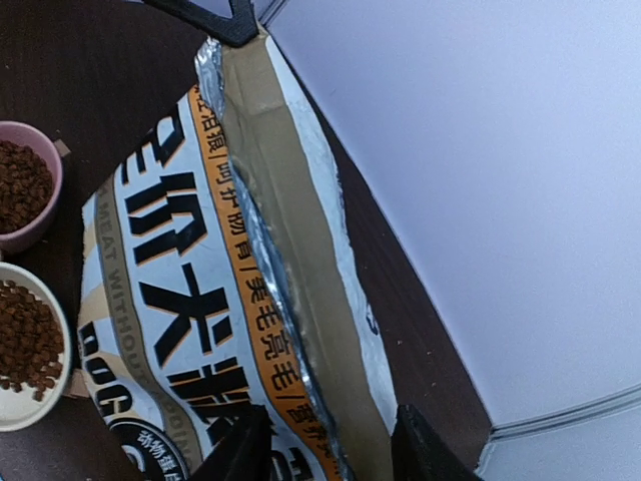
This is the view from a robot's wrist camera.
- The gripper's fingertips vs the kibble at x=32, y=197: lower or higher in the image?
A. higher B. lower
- B
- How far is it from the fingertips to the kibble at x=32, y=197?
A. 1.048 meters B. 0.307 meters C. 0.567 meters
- B
